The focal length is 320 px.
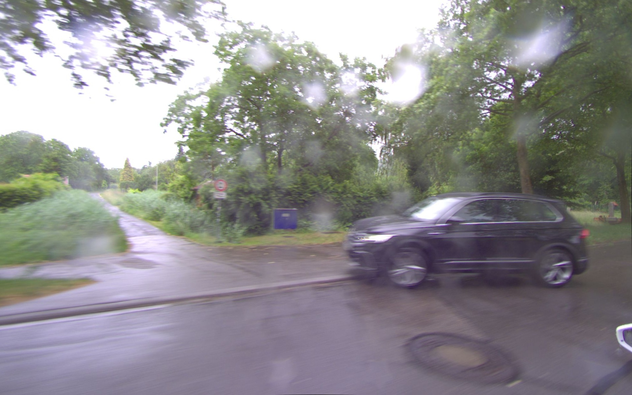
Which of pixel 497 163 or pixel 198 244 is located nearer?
pixel 198 244

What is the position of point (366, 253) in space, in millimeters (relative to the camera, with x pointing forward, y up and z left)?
(5869, -938, -865)

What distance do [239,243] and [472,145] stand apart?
2631 centimetres

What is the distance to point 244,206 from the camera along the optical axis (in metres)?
18.3

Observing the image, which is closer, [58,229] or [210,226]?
[58,229]

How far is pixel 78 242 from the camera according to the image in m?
12.5

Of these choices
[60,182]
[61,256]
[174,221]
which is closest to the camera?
[61,256]

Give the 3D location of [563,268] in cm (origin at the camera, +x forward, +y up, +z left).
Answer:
(587, -119, -444)

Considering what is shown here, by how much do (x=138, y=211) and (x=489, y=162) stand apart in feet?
107

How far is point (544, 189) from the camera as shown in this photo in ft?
104

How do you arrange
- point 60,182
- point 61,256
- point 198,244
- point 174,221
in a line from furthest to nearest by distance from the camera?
point 60,182 → point 174,221 → point 198,244 → point 61,256

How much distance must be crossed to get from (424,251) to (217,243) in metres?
11.9

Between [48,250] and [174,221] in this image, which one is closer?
[48,250]

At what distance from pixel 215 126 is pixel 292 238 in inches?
374

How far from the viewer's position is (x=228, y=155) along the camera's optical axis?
18538 mm

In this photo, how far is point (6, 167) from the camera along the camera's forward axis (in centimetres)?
7219

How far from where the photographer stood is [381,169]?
30.8 m

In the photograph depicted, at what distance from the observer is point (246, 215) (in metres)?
19.0

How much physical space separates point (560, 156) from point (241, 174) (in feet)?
90.9

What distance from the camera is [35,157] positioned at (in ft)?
250

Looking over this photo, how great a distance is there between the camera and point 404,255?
5460 mm

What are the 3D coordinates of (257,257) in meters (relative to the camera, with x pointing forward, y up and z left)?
(18.77, -3.23, 3.50)

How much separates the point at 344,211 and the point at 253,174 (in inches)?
257
